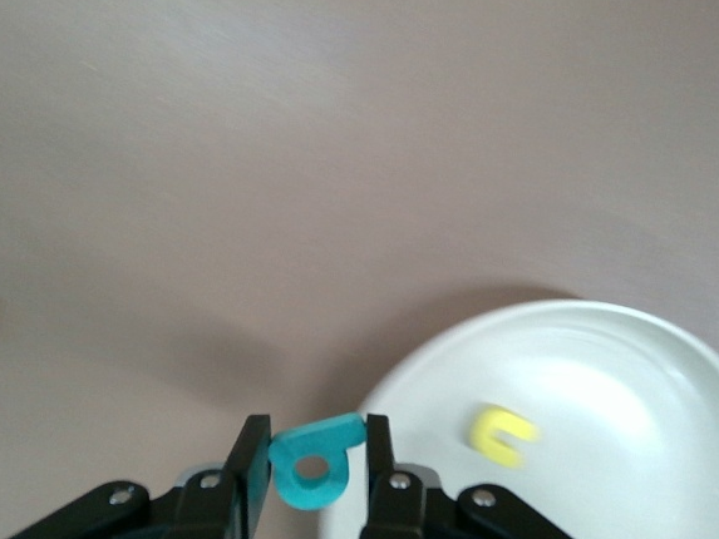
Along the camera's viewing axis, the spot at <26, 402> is 21 cm out.
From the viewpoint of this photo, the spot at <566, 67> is 21 cm away.
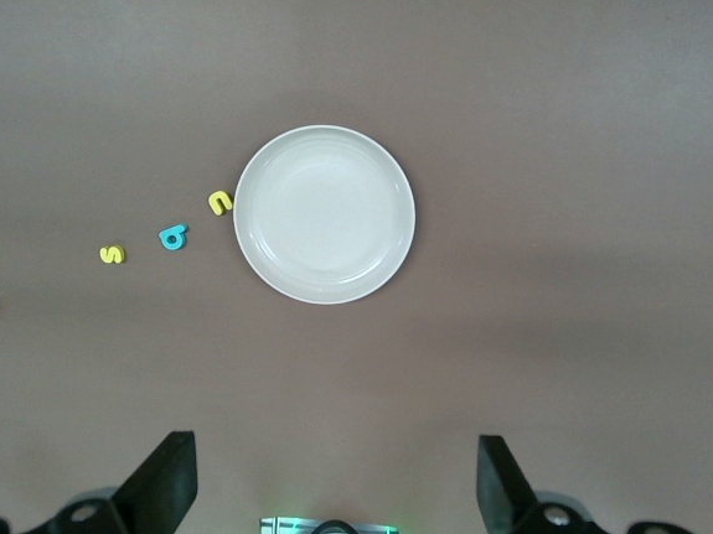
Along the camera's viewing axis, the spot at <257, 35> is 50 cm out.
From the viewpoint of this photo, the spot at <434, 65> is 50 cm away.
